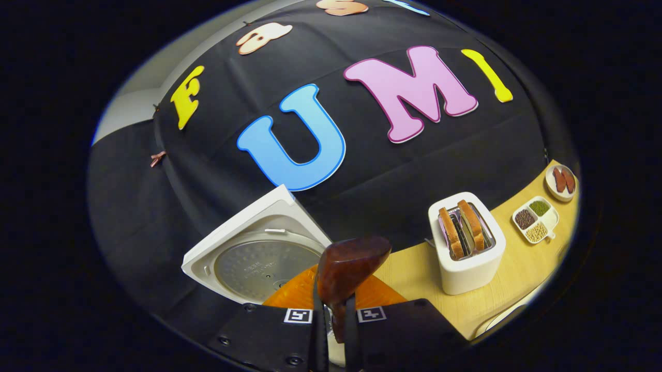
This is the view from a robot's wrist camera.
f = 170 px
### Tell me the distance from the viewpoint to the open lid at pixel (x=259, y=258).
about 181 mm

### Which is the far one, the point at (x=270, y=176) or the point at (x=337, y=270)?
the point at (x=270, y=176)

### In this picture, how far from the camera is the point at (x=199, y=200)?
about 485 mm

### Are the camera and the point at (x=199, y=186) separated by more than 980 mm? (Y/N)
N

